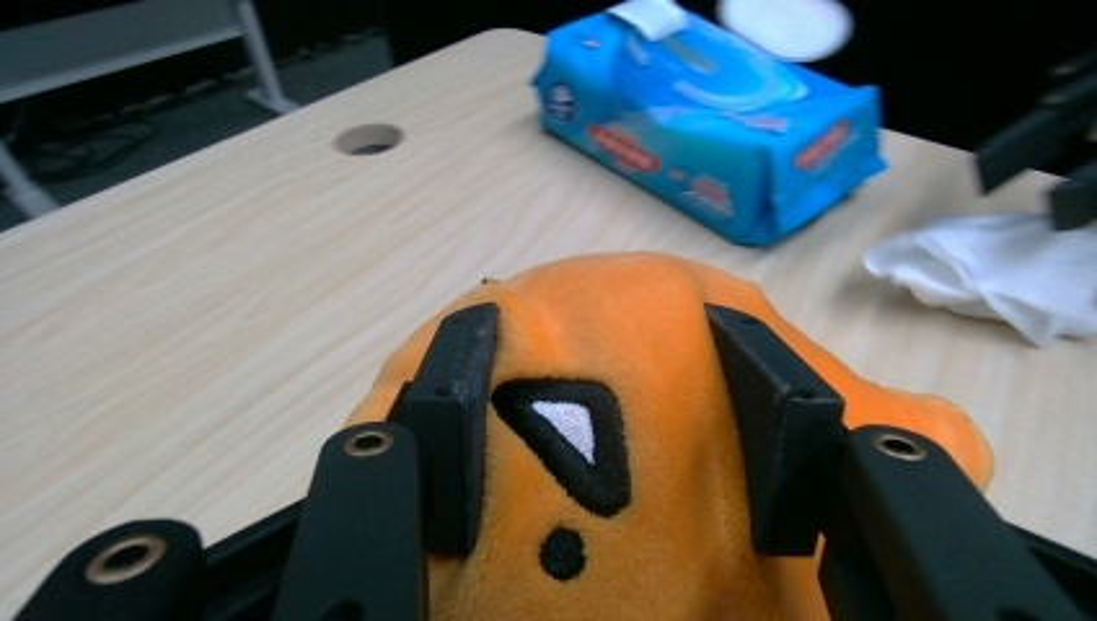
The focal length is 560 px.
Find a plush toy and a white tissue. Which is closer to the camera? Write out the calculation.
Plush toy: pixel (614, 542), depth ≈ 8.1 cm
White tissue: pixel (992, 265), depth ≈ 26.4 cm
Comparison: 8.1 < 26.4
Closer to the camera: plush toy
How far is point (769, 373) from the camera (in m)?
0.078
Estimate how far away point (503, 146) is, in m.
0.404
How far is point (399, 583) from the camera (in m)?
0.049
